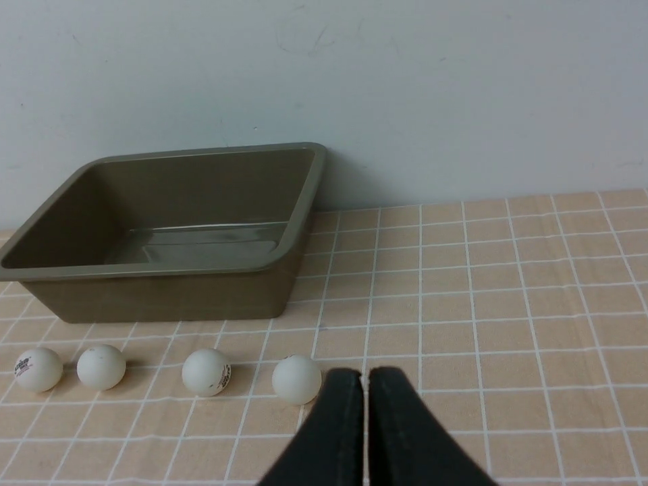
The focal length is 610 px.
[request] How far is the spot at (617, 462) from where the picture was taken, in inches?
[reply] 16.0 inches
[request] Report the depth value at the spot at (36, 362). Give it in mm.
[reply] 548 millimeters
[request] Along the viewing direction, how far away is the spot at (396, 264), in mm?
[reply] 627 millimeters
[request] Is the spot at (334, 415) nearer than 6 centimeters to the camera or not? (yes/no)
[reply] no
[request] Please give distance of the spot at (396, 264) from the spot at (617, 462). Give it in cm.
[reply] 28.3 centimeters
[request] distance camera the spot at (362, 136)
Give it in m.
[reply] 0.677 meters
